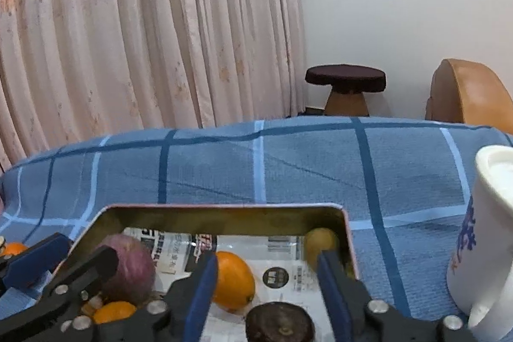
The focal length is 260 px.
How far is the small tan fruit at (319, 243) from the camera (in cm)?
18.7
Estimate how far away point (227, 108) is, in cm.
164.3
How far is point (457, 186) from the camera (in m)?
0.208
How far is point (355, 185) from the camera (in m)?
0.232
